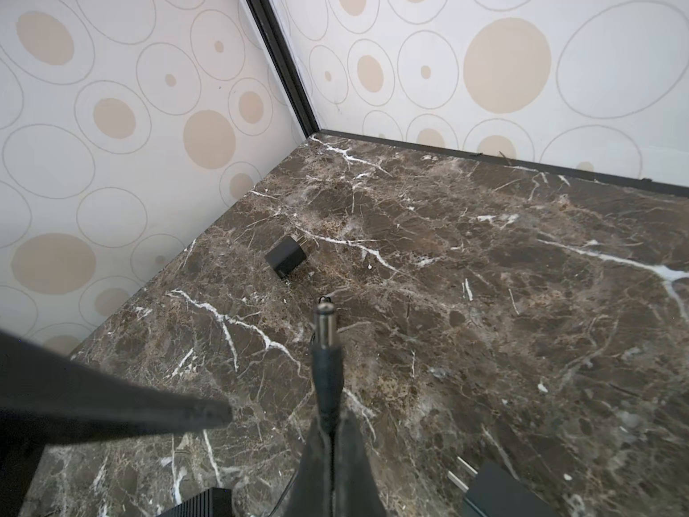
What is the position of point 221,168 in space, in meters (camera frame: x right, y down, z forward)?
(-0.263, -0.179, 0.633)

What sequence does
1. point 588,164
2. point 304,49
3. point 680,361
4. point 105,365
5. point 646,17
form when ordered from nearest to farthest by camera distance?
point 680,361
point 646,17
point 588,164
point 105,365
point 304,49

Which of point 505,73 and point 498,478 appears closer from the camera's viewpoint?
point 498,478

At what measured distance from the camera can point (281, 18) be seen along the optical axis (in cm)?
58.0

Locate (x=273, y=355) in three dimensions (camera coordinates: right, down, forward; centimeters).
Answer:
(-8.4, 10.7, 35.2)

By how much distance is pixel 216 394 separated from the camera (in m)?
0.346

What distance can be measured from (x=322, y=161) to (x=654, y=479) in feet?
1.822

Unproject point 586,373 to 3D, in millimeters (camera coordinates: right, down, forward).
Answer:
(192, 86, 245)

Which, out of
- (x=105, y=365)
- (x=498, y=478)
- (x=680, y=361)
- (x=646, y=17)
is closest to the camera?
(x=498, y=478)

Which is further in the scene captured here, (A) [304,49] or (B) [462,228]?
(A) [304,49]

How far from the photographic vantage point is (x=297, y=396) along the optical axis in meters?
0.312

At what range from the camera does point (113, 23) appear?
44.8cm

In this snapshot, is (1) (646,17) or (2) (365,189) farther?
(2) (365,189)

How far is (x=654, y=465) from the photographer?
203 mm

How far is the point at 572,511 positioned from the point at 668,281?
0.199 metres

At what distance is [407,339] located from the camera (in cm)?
31.1

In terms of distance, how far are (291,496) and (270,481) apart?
25.8 centimetres

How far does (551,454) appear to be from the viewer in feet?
0.728

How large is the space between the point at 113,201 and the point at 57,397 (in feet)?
1.844

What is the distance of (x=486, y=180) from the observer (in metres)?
0.410

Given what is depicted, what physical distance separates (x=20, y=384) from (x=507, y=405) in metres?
0.290

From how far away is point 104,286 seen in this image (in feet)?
1.807

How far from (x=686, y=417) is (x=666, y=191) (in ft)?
0.733
